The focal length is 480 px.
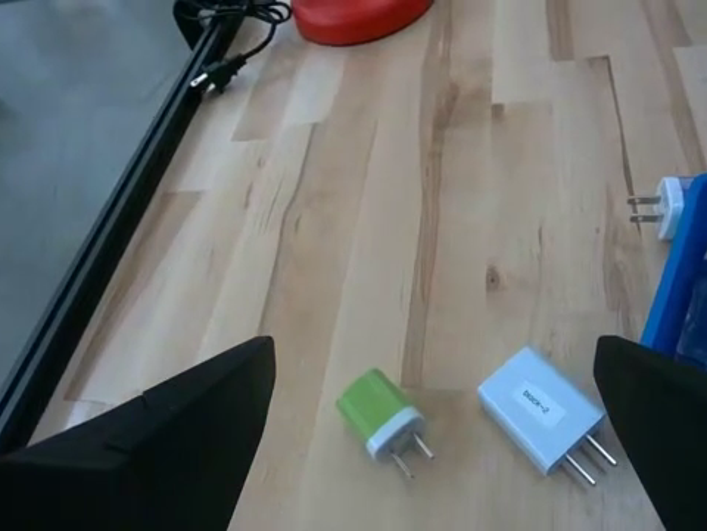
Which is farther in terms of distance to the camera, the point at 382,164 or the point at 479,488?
the point at 382,164

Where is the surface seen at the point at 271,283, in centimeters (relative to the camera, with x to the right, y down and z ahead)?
(-5.3, 1.2, 32.1)

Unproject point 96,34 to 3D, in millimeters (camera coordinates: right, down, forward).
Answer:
(-1421, -1283, 2772)

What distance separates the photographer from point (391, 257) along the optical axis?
30.5 centimetres

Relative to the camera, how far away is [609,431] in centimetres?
21.2

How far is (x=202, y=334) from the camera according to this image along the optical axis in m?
0.315

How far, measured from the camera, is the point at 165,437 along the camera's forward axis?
0.067m

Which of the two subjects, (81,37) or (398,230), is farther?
(81,37)

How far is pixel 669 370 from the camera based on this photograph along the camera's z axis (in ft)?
0.264

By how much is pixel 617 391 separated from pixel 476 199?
22.9 cm

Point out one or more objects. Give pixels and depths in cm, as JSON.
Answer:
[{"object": "green plug", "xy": [379, 413], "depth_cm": 22.3}]

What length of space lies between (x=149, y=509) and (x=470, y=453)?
0.632 ft

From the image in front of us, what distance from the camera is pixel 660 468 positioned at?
0.264 ft

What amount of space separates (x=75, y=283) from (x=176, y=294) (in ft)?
0.241

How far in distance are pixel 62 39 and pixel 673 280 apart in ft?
11.422

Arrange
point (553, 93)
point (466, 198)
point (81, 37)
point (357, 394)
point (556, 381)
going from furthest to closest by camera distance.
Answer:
point (81, 37), point (553, 93), point (466, 198), point (357, 394), point (556, 381)

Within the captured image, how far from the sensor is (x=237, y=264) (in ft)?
1.112

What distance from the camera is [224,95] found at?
46.3cm
